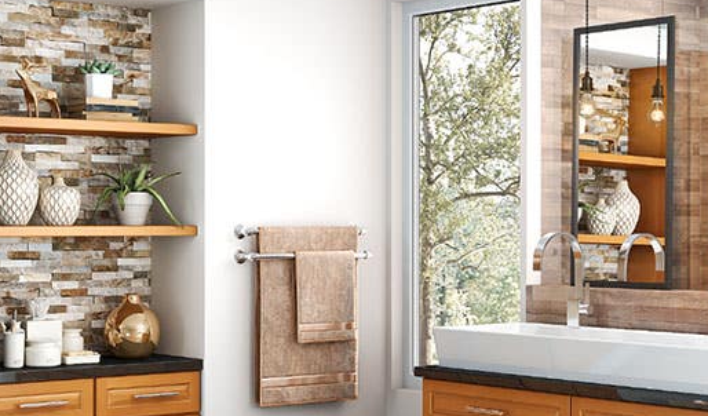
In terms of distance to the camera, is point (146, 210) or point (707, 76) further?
point (146, 210)

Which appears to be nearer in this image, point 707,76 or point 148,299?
point 707,76

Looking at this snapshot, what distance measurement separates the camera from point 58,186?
5593mm

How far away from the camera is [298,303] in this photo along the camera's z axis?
590 centimetres

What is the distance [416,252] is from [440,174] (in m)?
0.36

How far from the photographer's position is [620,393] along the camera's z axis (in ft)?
14.3

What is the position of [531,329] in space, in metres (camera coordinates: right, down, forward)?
(0.64, 0.44, 5.23)

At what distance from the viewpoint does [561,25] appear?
549 cm

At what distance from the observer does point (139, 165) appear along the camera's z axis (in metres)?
6.07

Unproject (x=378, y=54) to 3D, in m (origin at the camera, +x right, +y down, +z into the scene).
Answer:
(0.11, -0.66, 6.30)

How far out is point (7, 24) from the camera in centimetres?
570

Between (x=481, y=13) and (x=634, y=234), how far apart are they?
1331mm

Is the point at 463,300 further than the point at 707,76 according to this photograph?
Yes

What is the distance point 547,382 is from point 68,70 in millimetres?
2385

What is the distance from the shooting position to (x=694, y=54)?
4.94 meters

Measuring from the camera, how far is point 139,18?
6.09m

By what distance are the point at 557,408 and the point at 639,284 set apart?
2.34 feet

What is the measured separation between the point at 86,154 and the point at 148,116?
0.32m

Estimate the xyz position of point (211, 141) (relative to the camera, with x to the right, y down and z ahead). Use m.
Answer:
(-0.56, -0.26, 5.79)

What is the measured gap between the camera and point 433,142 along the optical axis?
6181 millimetres

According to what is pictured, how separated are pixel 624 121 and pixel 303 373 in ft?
5.59
